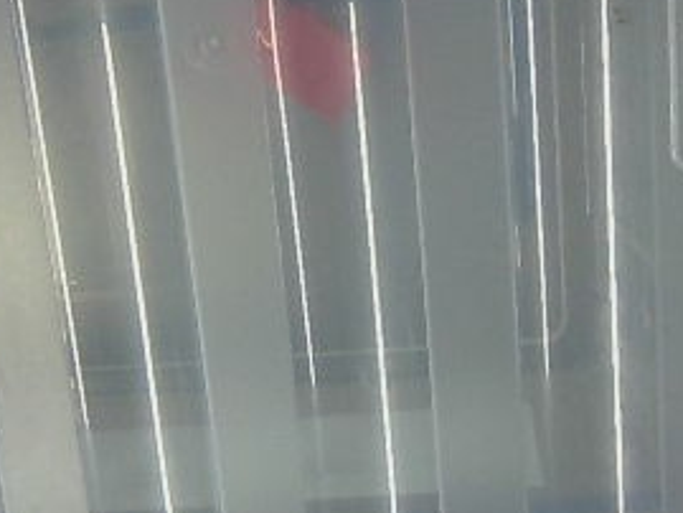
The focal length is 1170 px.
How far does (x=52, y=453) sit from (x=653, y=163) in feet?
0.58

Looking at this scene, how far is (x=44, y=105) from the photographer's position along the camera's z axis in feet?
0.98

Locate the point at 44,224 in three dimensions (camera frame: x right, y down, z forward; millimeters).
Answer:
(-76, -8, 308)

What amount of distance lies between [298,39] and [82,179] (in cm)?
6.6

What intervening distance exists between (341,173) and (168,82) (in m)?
0.05

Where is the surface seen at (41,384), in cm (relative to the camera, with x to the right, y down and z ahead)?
(-7.9, 3.4, 32.2)

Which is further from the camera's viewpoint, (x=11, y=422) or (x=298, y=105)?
(x=11, y=422)

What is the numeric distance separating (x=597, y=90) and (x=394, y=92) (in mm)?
52

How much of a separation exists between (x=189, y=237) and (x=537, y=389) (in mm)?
101

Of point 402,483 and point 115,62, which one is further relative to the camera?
point 402,483

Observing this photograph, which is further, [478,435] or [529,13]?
[478,435]

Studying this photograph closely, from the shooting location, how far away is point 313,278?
12.19 inches

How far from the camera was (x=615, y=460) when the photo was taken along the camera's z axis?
0.32 m

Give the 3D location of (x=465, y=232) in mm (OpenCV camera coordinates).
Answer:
(32, -6, 304)

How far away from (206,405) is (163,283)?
36 millimetres

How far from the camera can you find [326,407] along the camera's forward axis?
32.1cm

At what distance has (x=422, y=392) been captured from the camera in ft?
1.04

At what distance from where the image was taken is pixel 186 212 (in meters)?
0.30

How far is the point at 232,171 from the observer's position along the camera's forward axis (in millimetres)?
301

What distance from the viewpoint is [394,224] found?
0.30 metres

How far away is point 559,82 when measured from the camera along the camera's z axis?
29.1 centimetres
